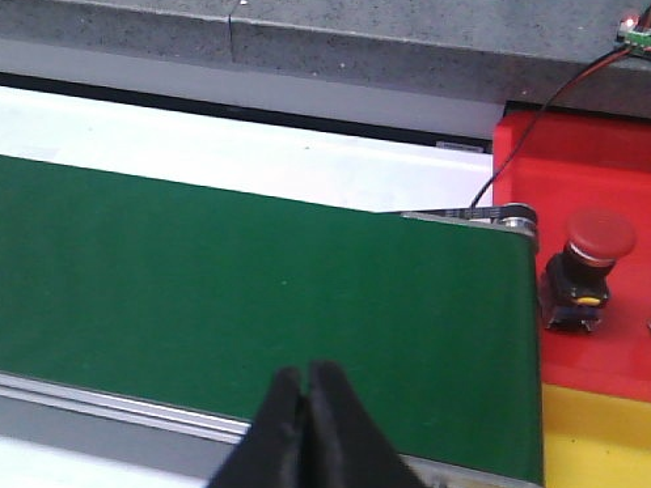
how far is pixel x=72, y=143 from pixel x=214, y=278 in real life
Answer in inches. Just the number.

10.4

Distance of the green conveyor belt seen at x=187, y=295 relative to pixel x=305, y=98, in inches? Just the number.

10.3

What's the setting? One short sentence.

It's a tabletop-style setup with white, red and yellow areas in front of a grey speckled ledge.

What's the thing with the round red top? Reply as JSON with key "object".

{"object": "push button"}

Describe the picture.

A wide, flat green surface like a conveyor belt fills much of the view, with a red-topped push button on a red and yellow area to its right, a grey stone-like ledge behind, and a blurry dark gripper at the bottom.

